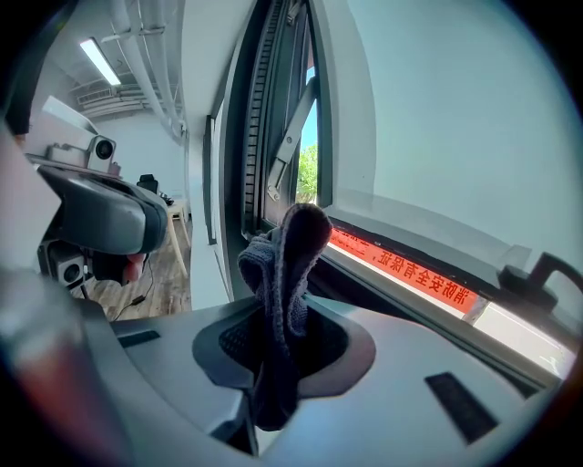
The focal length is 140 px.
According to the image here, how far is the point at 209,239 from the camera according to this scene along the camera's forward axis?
1.789 meters

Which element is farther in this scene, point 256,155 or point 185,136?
point 185,136

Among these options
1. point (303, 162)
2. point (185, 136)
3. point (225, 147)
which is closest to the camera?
point (225, 147)

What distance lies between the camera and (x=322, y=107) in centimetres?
20.7

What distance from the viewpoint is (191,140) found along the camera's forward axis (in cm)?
207.7

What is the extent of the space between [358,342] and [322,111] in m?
0.320

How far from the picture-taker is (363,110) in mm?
185

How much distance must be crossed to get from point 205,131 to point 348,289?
2.277 meters

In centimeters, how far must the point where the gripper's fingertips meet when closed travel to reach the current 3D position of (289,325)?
3.3

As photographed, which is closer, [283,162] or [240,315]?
[240,315]

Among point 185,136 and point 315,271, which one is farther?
point 185,136

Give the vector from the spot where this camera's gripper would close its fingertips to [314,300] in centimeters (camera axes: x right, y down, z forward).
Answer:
(2.4, -0.3, -1.8)

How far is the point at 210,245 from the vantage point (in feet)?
5.825

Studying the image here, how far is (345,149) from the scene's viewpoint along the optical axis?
0.796 ft

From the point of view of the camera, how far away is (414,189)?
16.5 cm

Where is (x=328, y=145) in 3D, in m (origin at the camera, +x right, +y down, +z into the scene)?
(0.076, -0.165, 0.242)

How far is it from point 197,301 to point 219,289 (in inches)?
8.93

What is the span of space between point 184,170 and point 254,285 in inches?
151.88

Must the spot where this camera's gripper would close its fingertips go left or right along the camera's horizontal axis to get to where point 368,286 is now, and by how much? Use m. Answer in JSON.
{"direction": "right", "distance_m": 0.065}

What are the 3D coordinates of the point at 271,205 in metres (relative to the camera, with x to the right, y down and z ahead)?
(-0.034, -0.044, 0.253)

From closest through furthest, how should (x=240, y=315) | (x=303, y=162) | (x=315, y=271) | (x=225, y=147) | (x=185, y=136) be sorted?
1. (x=240, y=315)
2. (x=315, y=271)
3. (x=225, y=147)
4. (x=303, y=162)
5. (x=185, y=136)

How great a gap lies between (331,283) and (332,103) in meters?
0.319

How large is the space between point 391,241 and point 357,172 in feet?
0.462

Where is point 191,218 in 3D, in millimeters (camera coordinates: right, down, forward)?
(-2185, -236, 2681)

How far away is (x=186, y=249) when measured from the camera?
1.645 m

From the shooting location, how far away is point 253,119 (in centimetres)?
17.0

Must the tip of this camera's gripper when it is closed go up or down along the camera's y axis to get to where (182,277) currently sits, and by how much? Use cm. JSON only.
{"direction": "down", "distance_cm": 45.6}
